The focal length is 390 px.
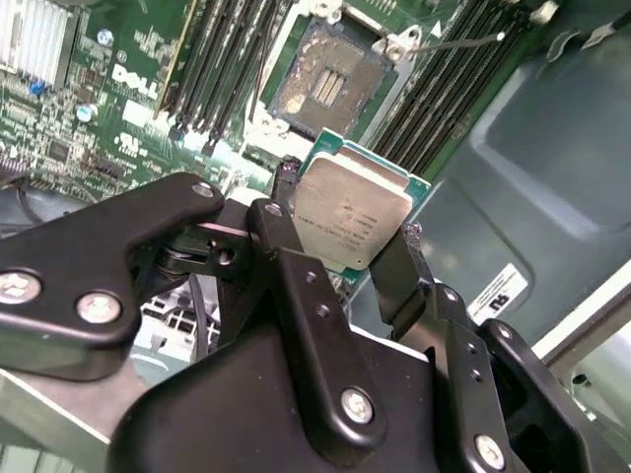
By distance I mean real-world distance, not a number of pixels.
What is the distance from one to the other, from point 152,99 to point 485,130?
0.201 metres

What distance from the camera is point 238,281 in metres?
0.112

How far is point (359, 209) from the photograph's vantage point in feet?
0.479

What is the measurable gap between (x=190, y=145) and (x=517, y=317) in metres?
0.188

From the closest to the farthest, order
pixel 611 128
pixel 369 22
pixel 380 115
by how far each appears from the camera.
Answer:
pixel 611 128
pixel 369 22
pixel 380 115

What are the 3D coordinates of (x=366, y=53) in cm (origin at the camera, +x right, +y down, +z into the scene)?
(2.9, -10.1, 21.7)

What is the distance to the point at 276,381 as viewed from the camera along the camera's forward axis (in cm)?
6.8

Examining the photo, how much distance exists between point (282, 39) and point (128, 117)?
0.103 meters

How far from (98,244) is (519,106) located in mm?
227

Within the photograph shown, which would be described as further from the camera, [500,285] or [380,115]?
[380,115]

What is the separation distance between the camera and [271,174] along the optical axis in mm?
256

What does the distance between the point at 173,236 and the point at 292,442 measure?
0.056 meters

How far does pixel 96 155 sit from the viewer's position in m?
0.245

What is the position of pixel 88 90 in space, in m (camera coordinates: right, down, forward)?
(-0.130, -0.083, 0.223)

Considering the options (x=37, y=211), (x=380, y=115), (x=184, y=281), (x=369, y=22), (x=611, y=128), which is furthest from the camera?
(x=37, y=211)

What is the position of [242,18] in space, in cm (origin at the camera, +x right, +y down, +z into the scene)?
(-3.9, -11.5, 20.8)

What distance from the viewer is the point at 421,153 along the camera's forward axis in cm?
25.0

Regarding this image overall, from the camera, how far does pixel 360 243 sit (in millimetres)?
155

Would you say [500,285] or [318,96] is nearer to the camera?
[500,285]

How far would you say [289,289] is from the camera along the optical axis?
8.1cm

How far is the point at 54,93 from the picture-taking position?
22.5cm

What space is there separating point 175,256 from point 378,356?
5.7 centimetres

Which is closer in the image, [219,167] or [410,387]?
[410,387]
